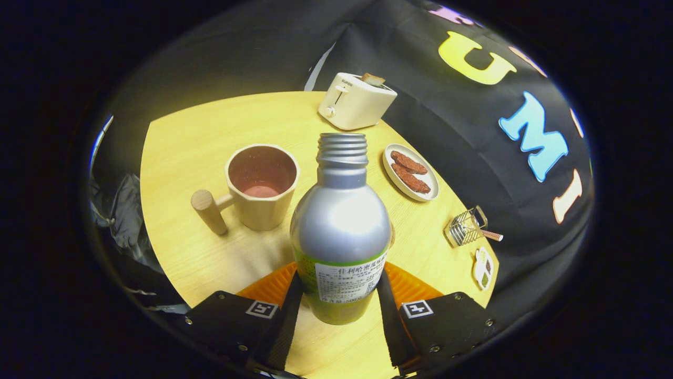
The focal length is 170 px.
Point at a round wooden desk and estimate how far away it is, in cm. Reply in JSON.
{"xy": [210, 126], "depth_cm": 30.0}
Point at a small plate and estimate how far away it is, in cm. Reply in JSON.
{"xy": [428, 193], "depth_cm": 40.4}
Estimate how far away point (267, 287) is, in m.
0.094
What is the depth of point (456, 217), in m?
0.378
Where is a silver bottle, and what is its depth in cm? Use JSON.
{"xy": [340, 221], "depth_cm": 8.2}
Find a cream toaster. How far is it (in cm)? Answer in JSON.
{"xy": [355, 101], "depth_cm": 36.2}
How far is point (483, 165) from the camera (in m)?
0.481
